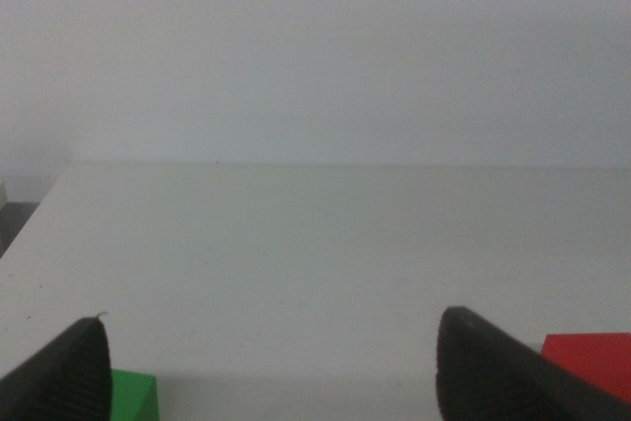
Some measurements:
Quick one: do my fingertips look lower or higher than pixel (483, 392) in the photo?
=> higher
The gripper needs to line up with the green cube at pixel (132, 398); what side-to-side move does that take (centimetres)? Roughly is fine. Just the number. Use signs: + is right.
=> -7
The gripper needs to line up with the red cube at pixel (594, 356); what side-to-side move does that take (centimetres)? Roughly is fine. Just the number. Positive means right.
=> +18
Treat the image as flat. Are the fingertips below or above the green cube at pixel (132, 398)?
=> above
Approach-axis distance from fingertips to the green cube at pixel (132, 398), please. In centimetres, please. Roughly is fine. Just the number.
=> 12
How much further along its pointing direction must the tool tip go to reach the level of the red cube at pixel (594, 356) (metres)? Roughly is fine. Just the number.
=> 0.14
